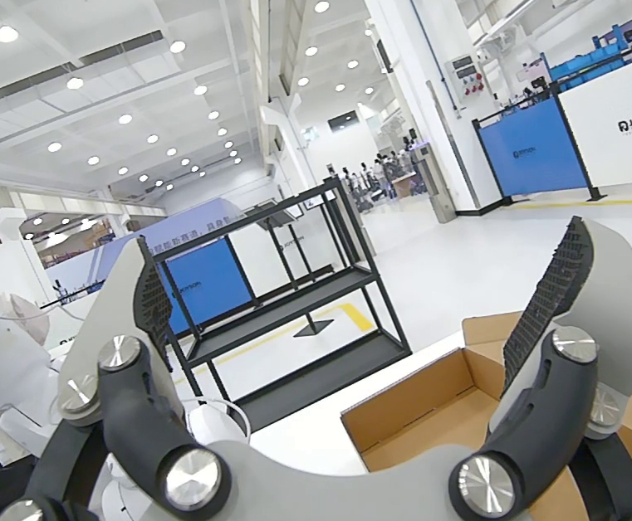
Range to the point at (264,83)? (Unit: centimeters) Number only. 548.6
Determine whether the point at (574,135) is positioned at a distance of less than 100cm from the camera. nope
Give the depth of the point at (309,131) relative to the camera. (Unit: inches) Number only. 225.1
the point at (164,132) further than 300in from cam nope
